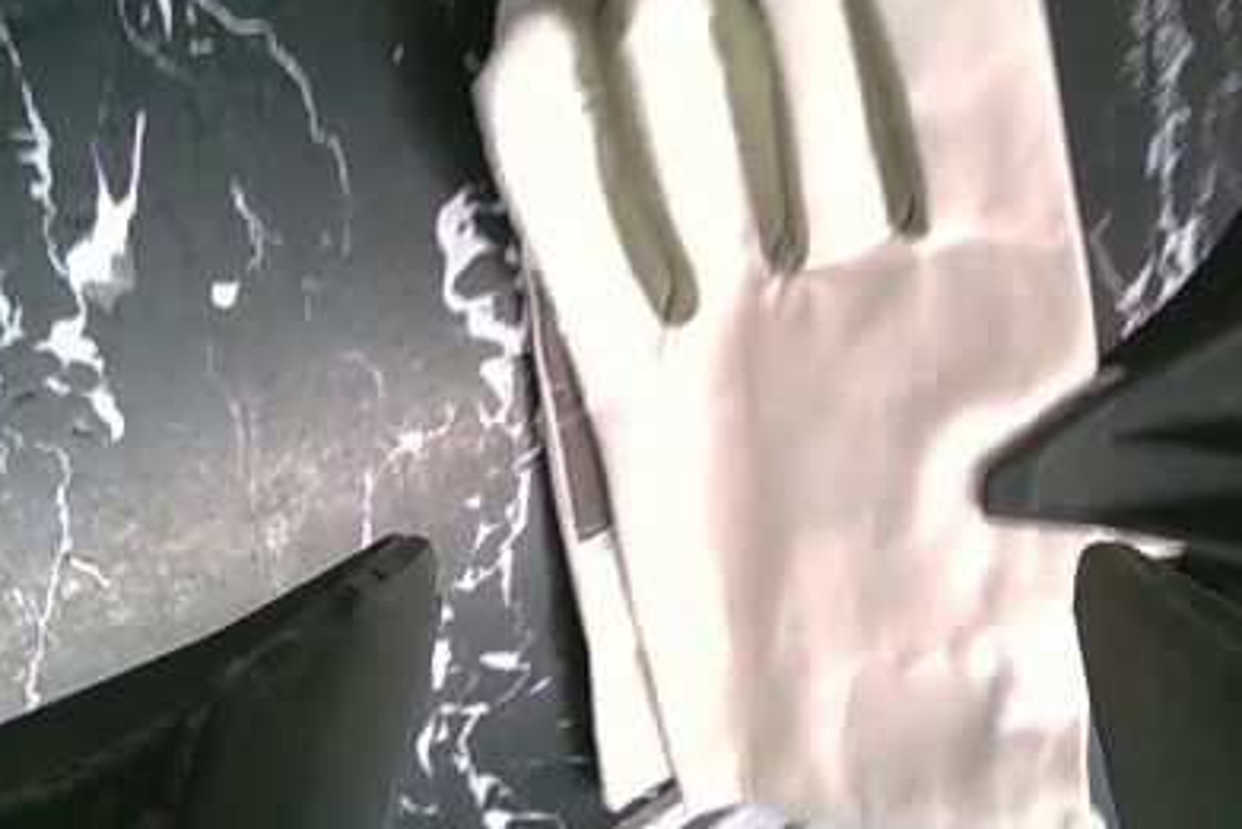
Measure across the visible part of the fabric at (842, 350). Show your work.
Actual size ≈ 12.7 cm
Opposite edges: (580, 393), (1088, 311)
Size in the image = √((1088 − 580)² + (393 − 311)²) = 515 px
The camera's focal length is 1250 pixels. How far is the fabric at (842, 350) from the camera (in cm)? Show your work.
Distance = focal length × actual size / size in the image = 1250 × 12.7 / 515 = 30.8 cm
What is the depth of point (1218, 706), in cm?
10.0
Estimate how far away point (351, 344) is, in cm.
28.2
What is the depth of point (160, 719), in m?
0.088
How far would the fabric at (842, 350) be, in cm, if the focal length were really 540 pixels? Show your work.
Distance = focal length × actual size / size in the image = 540 × 12.7 / 515 = 13.3 cm
